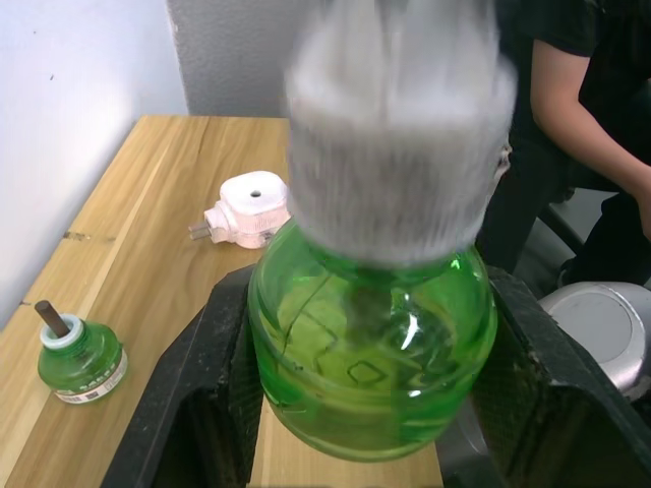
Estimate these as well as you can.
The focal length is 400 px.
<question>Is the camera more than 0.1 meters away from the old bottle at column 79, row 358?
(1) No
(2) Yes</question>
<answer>2</answer>
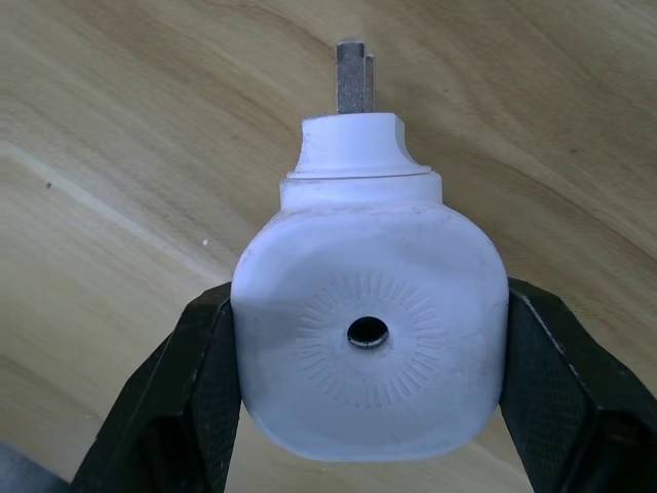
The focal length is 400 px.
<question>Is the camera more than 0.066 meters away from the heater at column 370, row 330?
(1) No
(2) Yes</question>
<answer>2</answer>
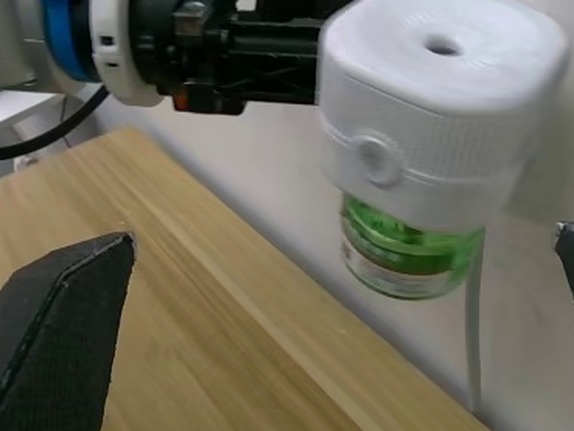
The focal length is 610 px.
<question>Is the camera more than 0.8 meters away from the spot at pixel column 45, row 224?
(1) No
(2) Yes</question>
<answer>1</answer>
